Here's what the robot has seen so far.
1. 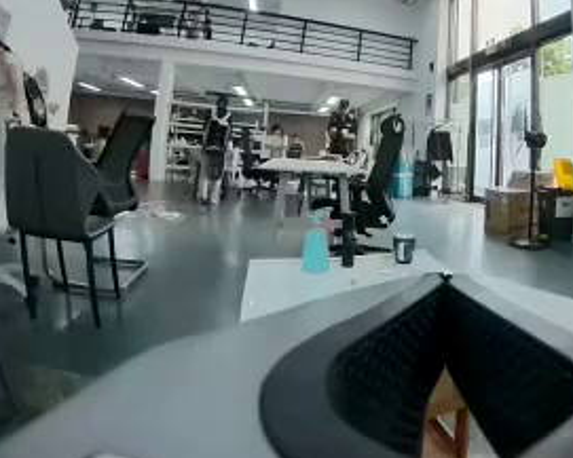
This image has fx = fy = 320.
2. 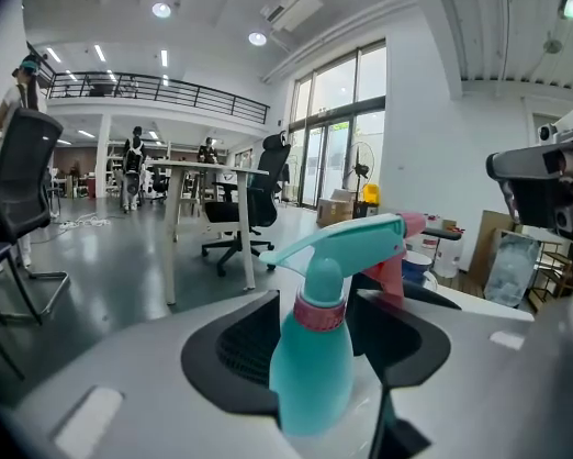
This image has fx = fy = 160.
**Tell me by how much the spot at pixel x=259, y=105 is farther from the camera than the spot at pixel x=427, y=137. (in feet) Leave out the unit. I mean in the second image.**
11.0

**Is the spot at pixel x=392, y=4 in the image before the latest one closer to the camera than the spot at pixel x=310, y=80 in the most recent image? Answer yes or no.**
No.

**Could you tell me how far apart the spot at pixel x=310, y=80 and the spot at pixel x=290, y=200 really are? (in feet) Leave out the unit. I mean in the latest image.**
12.7

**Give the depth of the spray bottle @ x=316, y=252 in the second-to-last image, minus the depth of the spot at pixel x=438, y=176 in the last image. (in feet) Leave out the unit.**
-2.3

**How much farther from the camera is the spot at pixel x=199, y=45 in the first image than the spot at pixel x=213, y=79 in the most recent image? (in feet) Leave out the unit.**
5.9

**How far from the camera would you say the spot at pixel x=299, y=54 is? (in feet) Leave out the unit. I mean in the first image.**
19.0

